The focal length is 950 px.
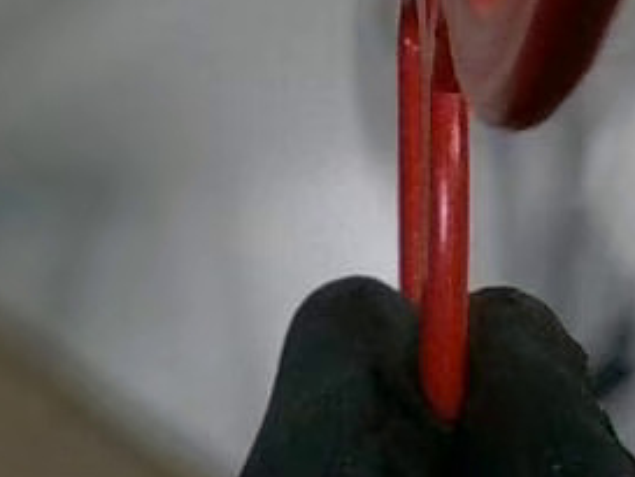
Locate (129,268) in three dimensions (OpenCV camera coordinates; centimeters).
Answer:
(-5.6, 0.9, 28.4)

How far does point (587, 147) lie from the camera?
0.260 meters

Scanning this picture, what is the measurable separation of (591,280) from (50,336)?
0.153m

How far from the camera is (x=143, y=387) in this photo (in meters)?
0.254

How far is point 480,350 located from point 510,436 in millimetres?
12

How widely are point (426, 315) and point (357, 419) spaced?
1.5 centimetres

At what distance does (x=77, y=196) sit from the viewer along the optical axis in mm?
312

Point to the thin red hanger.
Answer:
[429, 122]

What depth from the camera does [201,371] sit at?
25.2cm

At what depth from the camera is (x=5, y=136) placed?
1.128 ft

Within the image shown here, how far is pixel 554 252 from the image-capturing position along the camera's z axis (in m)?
0.240

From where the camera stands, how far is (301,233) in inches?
10.84

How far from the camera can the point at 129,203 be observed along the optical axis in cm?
30.3

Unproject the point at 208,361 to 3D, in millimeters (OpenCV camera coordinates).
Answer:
(-29, 33, 253)
